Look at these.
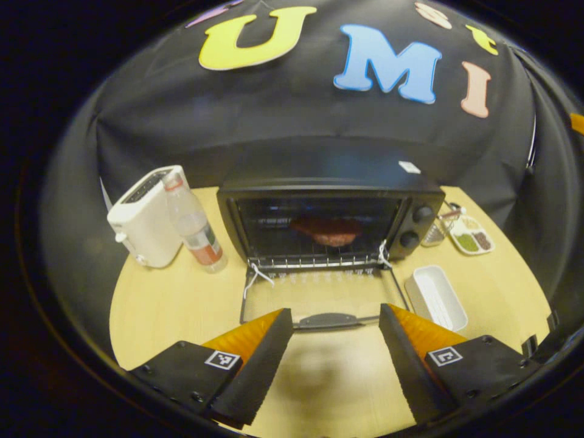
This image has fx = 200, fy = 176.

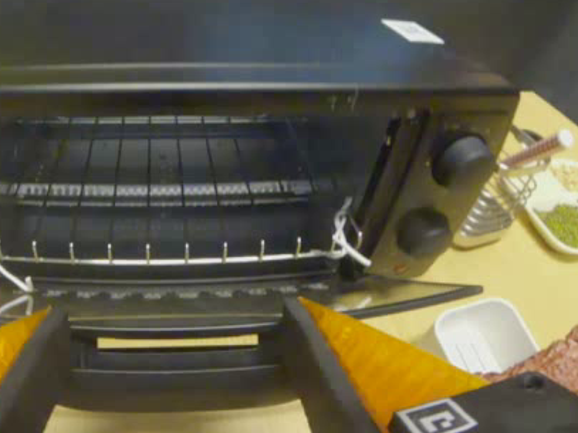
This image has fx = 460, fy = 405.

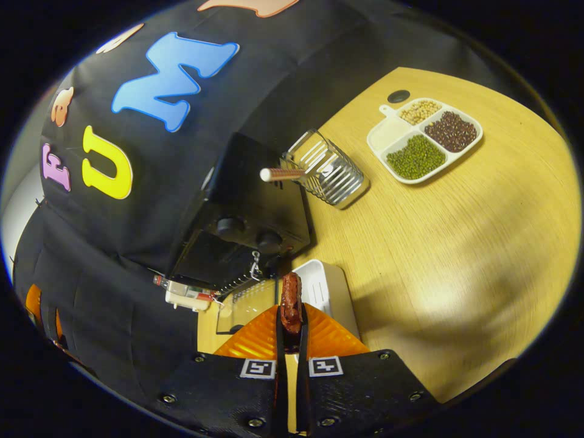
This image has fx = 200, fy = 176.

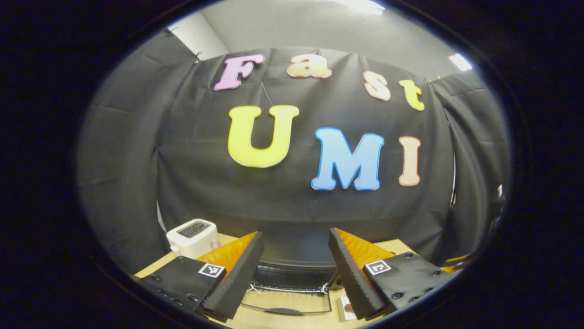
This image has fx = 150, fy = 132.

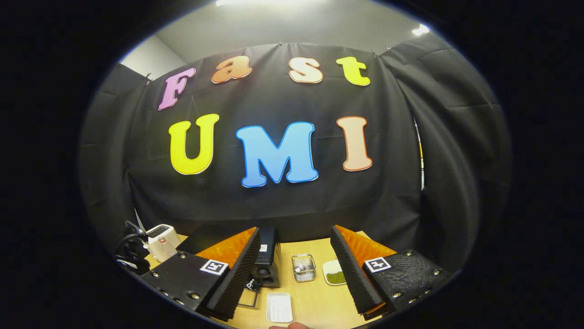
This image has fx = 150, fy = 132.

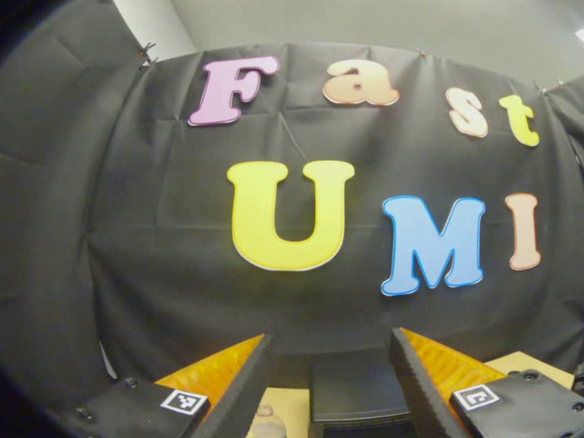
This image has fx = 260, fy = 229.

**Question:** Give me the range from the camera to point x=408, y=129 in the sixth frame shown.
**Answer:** About 69.1 cm.

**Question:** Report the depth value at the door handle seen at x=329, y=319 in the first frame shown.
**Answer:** About 26.2 cm.

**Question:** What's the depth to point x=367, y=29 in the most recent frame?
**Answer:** About 142.0 cm.

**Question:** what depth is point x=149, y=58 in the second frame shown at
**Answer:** About 19.9 cm.

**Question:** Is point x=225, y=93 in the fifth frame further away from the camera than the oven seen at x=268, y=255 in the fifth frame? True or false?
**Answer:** True.

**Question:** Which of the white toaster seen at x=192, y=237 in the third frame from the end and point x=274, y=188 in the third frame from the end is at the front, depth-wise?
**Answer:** The white toaster seen at x=192, y=237 in the third frame from the end.

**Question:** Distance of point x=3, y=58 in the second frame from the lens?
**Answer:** About 18.1 cm.

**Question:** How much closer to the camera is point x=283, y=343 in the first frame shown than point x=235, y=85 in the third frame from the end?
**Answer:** 53.7 cm.

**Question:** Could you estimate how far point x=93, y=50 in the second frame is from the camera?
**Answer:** About 20.2 cm.

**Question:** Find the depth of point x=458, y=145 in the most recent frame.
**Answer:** About 67.6 cm.

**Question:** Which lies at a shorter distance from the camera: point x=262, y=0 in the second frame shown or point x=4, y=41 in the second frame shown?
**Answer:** Point x=4, y=41 in the second frame shown.

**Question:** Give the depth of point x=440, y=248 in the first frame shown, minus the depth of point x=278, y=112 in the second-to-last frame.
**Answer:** -26.9 cm.

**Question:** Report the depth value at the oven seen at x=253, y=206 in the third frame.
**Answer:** About 24.8 cm.

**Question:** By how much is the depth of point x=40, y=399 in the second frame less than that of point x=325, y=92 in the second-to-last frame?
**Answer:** 52.8 cm.

